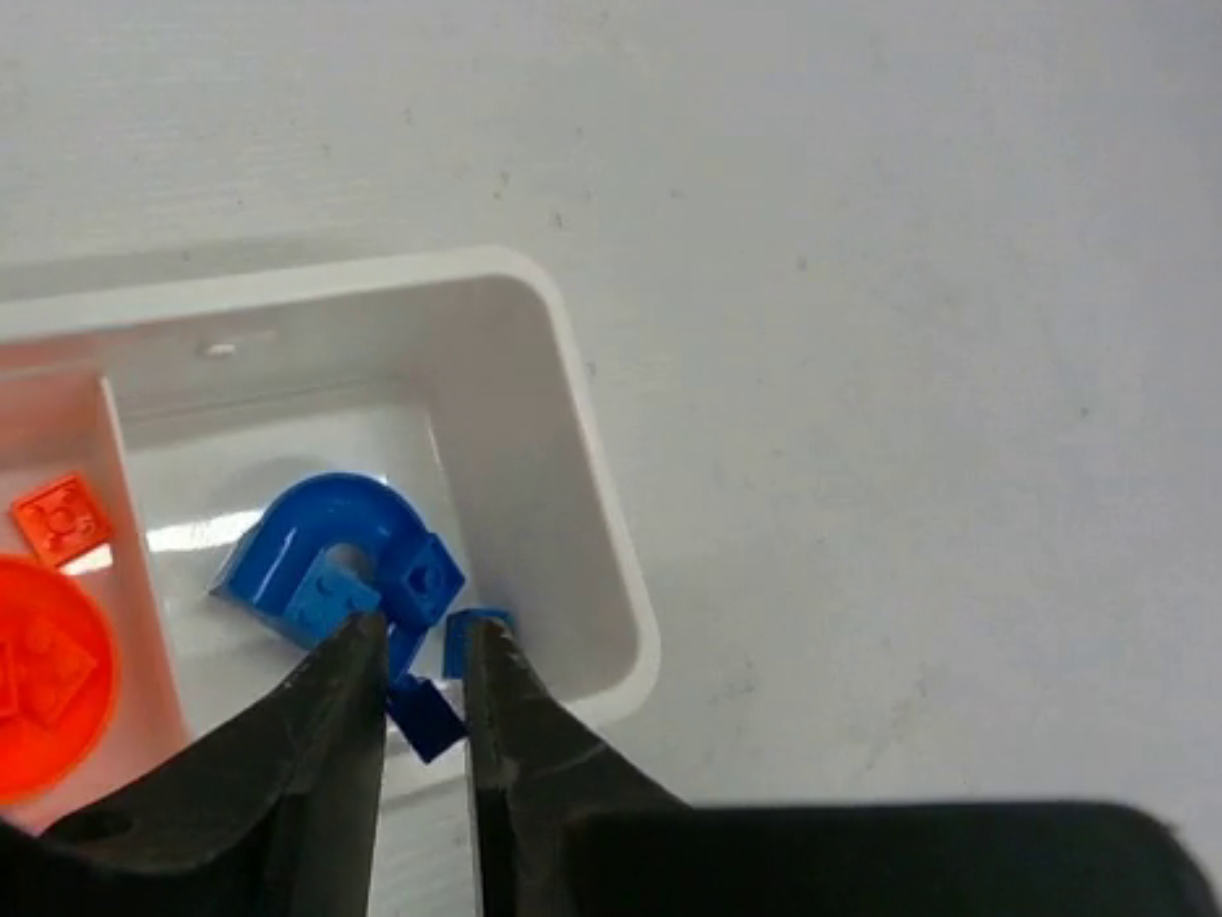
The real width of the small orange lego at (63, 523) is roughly 17 mm.
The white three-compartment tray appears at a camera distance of 245 mm.
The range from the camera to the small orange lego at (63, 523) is 219 mm.
